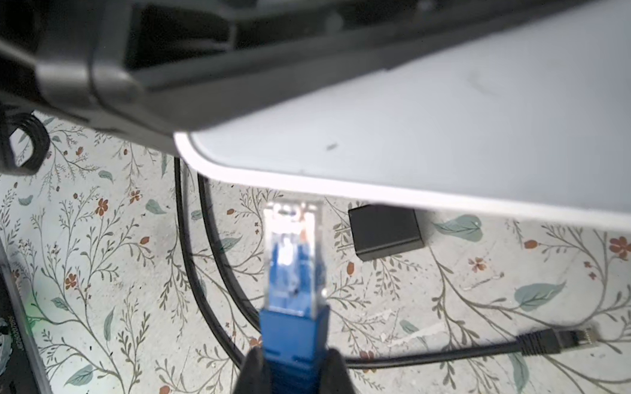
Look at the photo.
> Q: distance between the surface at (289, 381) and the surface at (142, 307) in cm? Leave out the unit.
34.8
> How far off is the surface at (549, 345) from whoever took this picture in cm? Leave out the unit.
26.6
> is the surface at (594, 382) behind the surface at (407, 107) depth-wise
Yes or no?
Yes.
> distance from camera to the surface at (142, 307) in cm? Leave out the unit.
39.0
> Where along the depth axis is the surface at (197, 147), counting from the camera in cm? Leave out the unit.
7.2
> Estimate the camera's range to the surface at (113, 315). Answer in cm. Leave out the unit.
39.9
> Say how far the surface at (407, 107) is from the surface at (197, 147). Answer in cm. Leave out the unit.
3.8
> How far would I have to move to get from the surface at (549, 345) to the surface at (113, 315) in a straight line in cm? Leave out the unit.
36.4
